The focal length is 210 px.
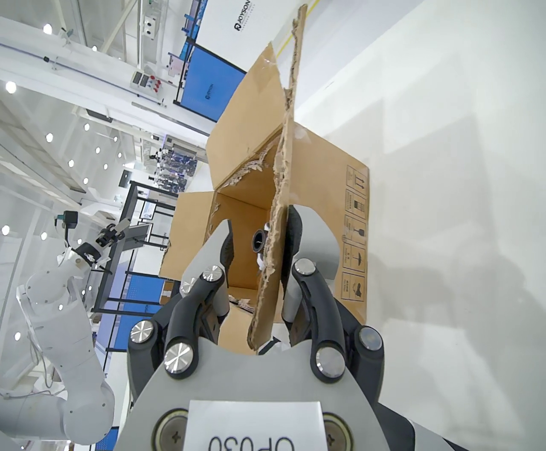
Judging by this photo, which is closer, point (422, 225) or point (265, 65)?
point (422, 225)

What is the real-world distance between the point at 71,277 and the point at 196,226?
316 mm

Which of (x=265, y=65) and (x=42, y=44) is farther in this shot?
(x=42, y=44)

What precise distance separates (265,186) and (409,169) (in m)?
0.27

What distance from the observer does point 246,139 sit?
339 millimetres

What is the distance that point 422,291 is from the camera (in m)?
0.21

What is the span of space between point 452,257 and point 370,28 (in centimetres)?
174.6

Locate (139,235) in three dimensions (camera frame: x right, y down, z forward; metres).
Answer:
(-1.328, 0.134, 2.328)

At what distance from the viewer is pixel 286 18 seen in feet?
7.30

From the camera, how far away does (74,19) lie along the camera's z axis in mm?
3097

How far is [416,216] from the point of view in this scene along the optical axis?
0.758ft

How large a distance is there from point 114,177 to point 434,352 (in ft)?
22.09

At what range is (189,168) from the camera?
5172 millimetres

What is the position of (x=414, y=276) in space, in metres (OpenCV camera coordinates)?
(0.179, 0.059, 0.219)

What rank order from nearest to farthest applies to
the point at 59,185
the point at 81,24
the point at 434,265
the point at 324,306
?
the point at 324,306 < the point at 434,265 < the point at 81,24 < the point at 59,185

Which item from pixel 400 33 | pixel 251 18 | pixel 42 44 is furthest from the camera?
pixel 42 44

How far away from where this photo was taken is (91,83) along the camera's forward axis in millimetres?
3206

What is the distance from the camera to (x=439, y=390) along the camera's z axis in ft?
0.56

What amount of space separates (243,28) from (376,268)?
3.34 meters

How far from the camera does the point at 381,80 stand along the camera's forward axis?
1.071ft

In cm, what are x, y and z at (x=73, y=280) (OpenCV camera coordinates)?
(-44.2, 13.4, 48.8)

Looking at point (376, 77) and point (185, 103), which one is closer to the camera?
point (376, 77)

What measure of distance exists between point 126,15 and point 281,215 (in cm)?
572.0
